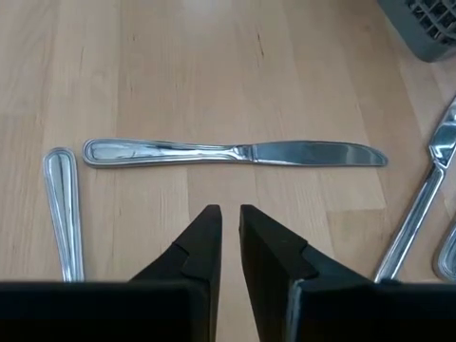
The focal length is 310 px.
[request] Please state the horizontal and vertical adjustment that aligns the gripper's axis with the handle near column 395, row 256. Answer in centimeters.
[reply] right: 11.9 centimeters, down: 6.8 centimeters
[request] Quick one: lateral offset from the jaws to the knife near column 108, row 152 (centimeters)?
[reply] left: 7.1 centimeters
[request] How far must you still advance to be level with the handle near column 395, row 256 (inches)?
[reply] 2.9 inches
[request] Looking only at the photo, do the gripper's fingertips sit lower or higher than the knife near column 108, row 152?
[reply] lower
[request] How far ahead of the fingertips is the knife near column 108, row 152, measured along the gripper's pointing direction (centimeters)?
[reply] 9.7 centimeters
